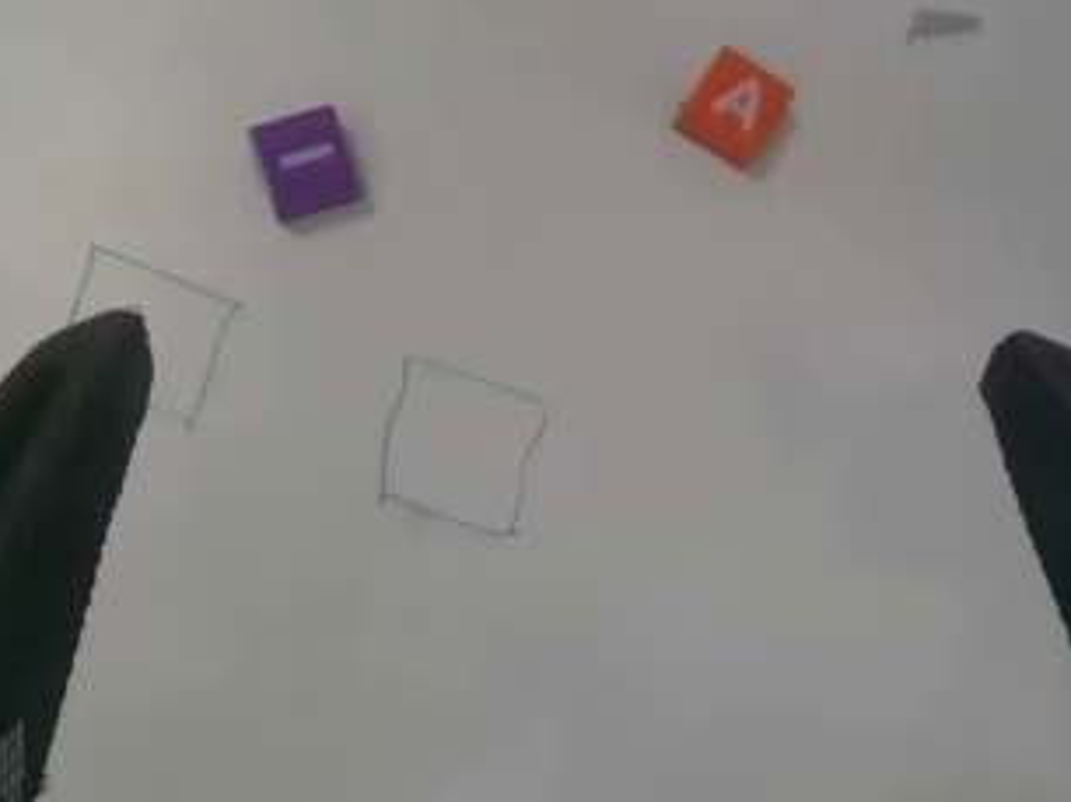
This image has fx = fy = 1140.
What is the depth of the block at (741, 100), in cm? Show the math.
Physical size ≈ 3.1 cm
Edges: (712, 147), (761, 70)
Apparent size = √((761 − 712)² + (147 − 70)²) = 91 px
Depth = focal length × physical size / apparent size = 1140 × 3.1 / 91 = 38.8 cm
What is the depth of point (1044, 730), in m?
0.380
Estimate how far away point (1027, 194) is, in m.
0.406
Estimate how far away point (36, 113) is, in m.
0.383
